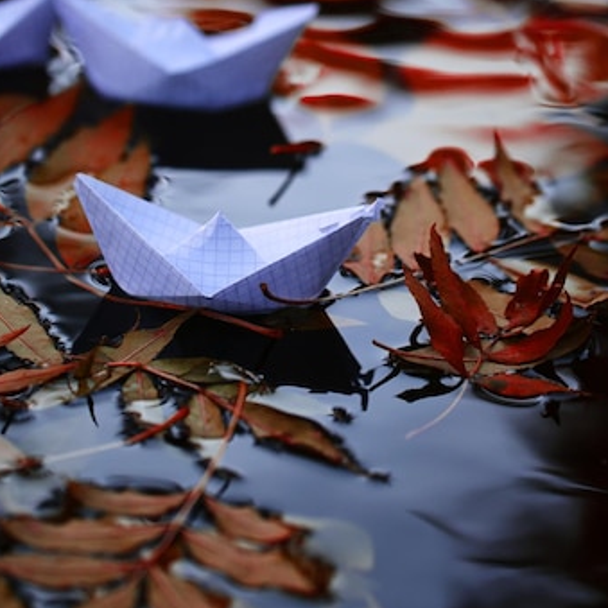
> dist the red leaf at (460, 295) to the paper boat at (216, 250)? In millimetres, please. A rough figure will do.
~85 mm
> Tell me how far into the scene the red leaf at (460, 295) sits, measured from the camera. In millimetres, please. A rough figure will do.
~682 mm
